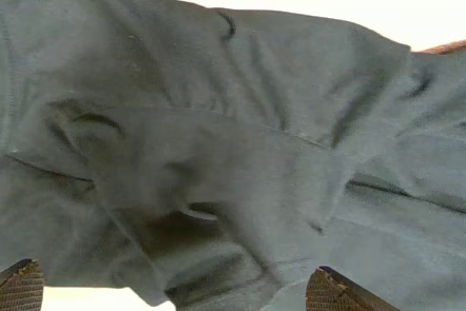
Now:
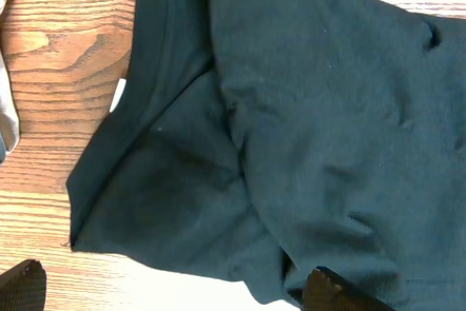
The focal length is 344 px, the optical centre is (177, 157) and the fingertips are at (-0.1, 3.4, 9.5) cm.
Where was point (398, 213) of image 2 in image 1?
[239, 198]
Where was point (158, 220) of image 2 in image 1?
[31, 238]
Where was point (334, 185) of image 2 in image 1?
[176, 179]
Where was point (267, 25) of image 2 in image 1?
[64, 40]
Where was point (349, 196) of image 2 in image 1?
[192, 188]
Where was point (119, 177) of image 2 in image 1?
out of view
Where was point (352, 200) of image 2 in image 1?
[195, 192]
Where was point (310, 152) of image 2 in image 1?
[147, 152]
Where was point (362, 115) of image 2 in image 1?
[190, 109]
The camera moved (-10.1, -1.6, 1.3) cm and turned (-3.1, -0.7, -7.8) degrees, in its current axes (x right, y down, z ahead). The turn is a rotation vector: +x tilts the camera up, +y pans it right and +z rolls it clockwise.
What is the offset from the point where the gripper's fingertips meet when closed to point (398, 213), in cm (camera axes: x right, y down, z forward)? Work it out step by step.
Match in image 1: (239, 198)
Lens distortion: small
Corrected for the turn = (239, 198) rotated by (3.1, 0.7, 7.8) degrees = (238, 188)
Shift in x = 238 - 398 = -160 px
Pixels from centre = 238 - 177 = 61 px
Depth = (focal length * move right - pixels from centre * move ahead) / shift = (344 * (-10.1) - 61 * 1.3) / (-160) = (-3474.4 - 79.3) / (-160) = -3553.7 / (-160) = 22.2 cm
Right of the camera: about 14.4 cm
Down from the camera: about 3.7 cm
Offset = (right, down, depth) - fingertips = (14.4, 3.7, 22.2) - (-0.1, 3.4, 9.5) = (14.5, 0.3, 12.7) cm
Between the fingers? no
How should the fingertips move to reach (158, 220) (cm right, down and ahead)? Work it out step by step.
Match in image 1: (31, 238)
Lens distortion: small
Corrected for the turn = (31, 238) rotated by (3.1, 0.7, 7.8) degrees = (29, 198)
Shift in x = 29 - 158 = -129 px
Pixels from centre = 29 - 177 = -148 px
Depth = (focal length * move right - pixels from centre * move ahead) / shift = (344 * (-10.1) - (-148) * 1.3) / (-129) = (-3474.4 - (-192.4)) / (-129) = -3282 / (-129) = 25.4 cm
Right of the camera = (x - centre x) * depth / focal length = (158 - 177) * 25.4 / 344 = -1.4 cm
Down from the camera = (y - centre y) * depth / focal length = (220 - 157) * 25.4 / 344 = 4.7 cm
Offset = (right, down, depth) - fingertips = (-1.4, 4.7, 25.4) - (-0.1, 3.4, 9.5) = (-1.3, 1.3, 15.9) cm
Between the fingers? no
